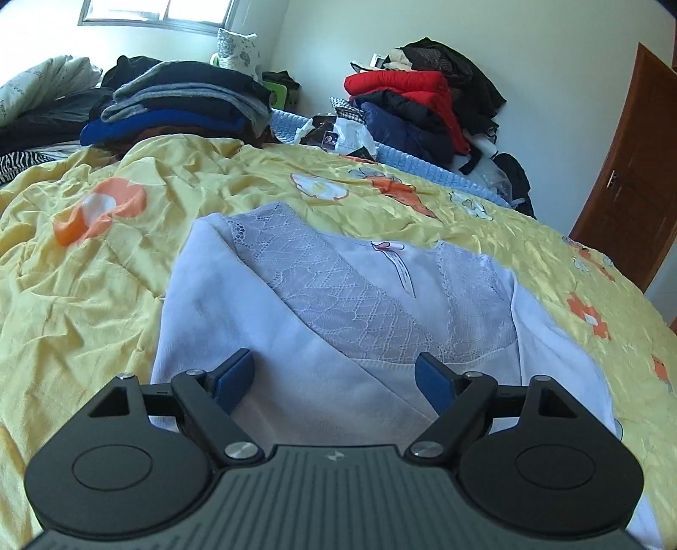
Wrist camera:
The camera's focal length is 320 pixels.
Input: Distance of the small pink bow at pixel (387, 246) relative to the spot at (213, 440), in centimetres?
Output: Somewhere around 22.9 cm.
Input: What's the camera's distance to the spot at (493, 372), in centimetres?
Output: I'd estimate 18.3 cm.
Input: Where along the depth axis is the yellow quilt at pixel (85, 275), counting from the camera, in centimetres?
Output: Somewhere near 14.4 cm.
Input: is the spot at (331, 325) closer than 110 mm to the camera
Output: No.
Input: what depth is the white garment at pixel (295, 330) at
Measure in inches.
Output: The white garment at pixel (295, 330) sits about 6.5 in away.
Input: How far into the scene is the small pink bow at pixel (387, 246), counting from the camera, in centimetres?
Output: Approximately 27.0 cm.
